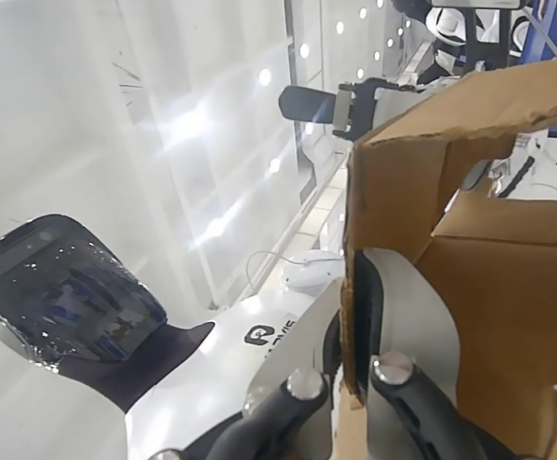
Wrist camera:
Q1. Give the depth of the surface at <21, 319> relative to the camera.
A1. I'd estimate 18.8 in.

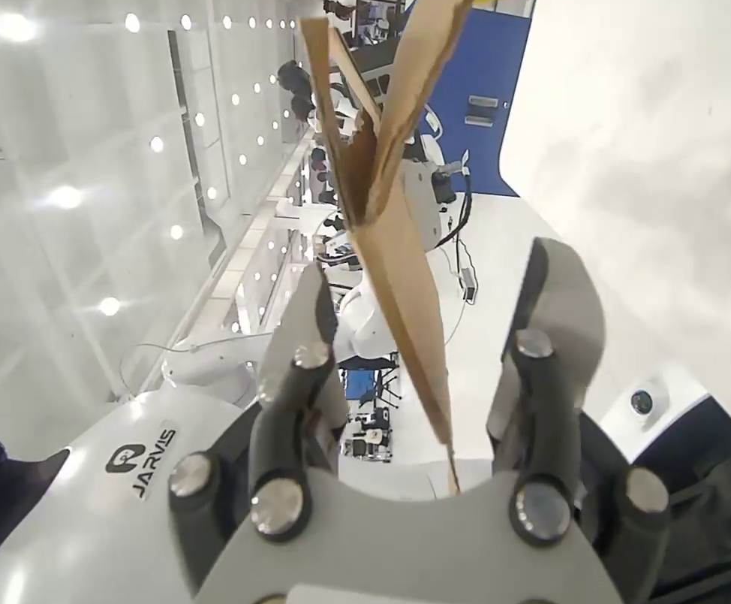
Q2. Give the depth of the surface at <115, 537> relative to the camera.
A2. I'd estimate 12.8 in.

